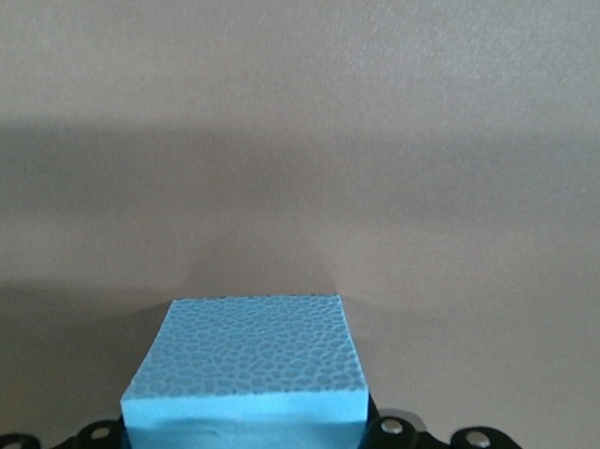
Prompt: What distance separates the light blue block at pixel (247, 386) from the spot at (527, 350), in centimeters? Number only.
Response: 12.2

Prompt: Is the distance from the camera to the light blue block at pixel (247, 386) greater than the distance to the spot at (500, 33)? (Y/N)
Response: N

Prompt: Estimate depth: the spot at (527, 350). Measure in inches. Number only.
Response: 7.0

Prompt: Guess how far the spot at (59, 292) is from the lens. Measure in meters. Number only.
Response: 0.159

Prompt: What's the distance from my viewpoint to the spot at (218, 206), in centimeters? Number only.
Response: 15.5

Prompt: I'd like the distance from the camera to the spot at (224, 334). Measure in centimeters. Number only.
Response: 13.4

